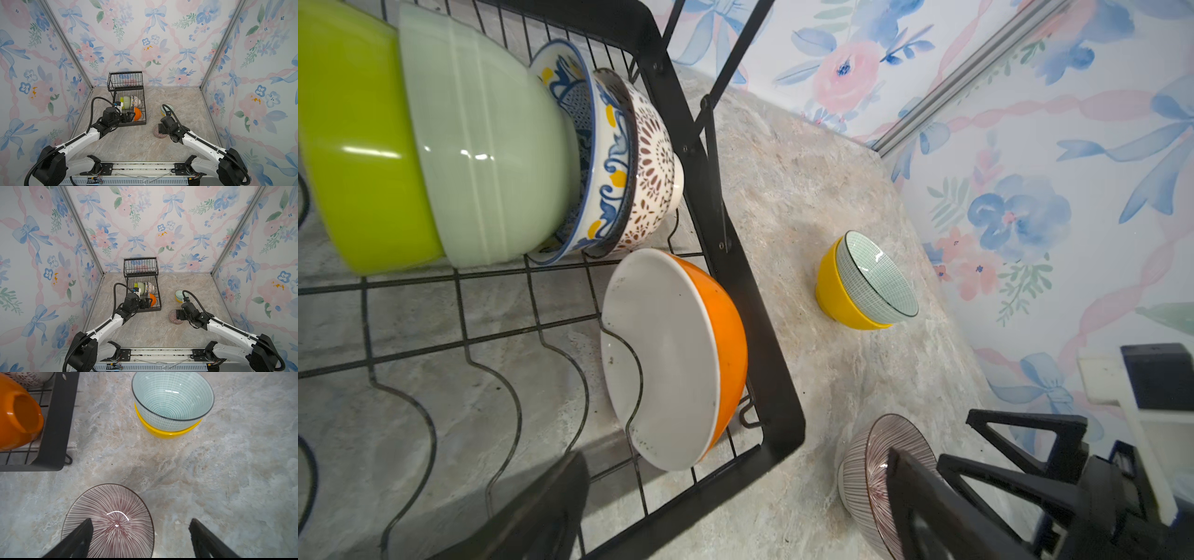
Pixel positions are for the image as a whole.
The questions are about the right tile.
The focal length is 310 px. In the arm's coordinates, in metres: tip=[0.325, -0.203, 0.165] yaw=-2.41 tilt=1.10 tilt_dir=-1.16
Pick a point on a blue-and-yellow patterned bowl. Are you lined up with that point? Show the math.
Blue-and-yellow patterned bowl: pixel (609, 160)
Spot straight below the gripper: (619, 474)
Gap right in the image ~ -0.056 m
Gap up in the image ~ 0.129 m
Image right, in the arm's axes = (cos(yaw), sin(yaw)) = (cos(-2.41), sin(-2.41)) = (-0.744, -0.668)
Image up, in the arm's axes = (-sin(yaw), cos(yaw)) = (0.668, -0.744)
Move = gap right * image right + gap up * image up = -0.056 * (-0.744, -0.668) + 0.129 * (0.668, -0.744) = (0.128, -0.059) m
New position = tip + move = (0.325, -0.203) + (0.128, -0.059) = (0.453, -0.262) m
Length of the move = sqrt(0.128**2 + (-0.059)**2) = 0.141 m
Lined up (within 0.02 m)? 0.141 >= 0.02, so no
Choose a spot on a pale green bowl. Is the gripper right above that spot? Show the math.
Pale green bowl: pixel (492, 155)
Spot straight below the gripper: (619, 474)
Gap right in the image ~ -0.098 m
Gap up in the image ~ 0.106 m
Image right, in the arm's axes = (cos(yaw), sin(yaw)) = (cos(-2.41), sin(-2.41)) = (-0.744, -0.668)
Image up, in the arm's axes = (-sin(yaw), cos(yaw)) = (0.668, -0.744)
Move = gap right * image right + gap up * image up = -0.098 * (-0.744, -0.668) + 0.106 * (0.668, -0.744) = (0.144, -0.013) m
New position = tip + move = (0.325, -0.203) + (0.144, -0.013) = (0.469, -0.216) m
Length of the move = sqrt(0.144**2 + (-0.013)**2) = 0.145 m
Lined up (within 0.02 m)? 0.145 >= 0.02, so no
